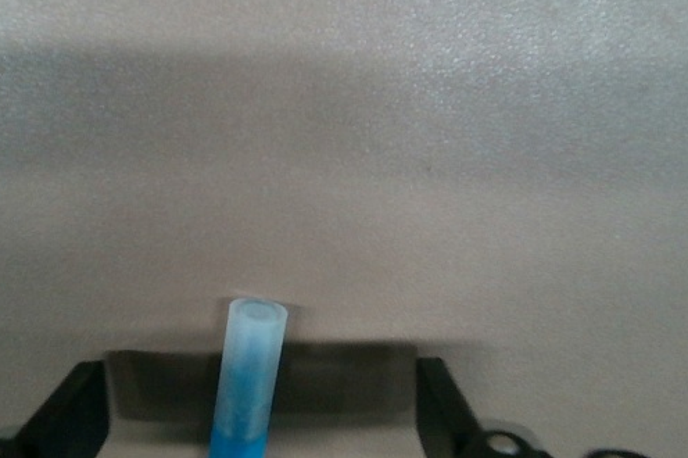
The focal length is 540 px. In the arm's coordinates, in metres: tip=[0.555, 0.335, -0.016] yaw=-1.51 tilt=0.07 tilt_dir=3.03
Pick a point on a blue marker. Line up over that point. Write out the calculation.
Blue marker: at (246, 394)
Going straight down, the gripper lands at: (261, 369)
Gap right in the image ~ -0.003 m
Gap up in the image ~ 0.007 m (measured parallel to the ground, though from here the point appears below the landing spot)
Image right, in the arm's axes = (cos(yaw), sin(yaw)) = (cos(-1.51), sin(-1.51)) = (0.061, -0.998)
Image up, in the arm's axes = (-sin(yaw), cos(yaw)) = (0.998, 0.061)
Move = gap right * image right + gap up * image up = -0.003 * (0.061, -0.998) + 0.007 * (0.998, 0.061) = (0.007, 0.003) m
Target = tip + move = (0.555, 0.335) + (0.007, 0.003) = (0.562, 0.338) m
Distance to move = sqrt(0.007**2 + 0.003**2) = 0.008 m
Lined up before moving (within 0.02 m)? 0.008 < 0.02, so yes
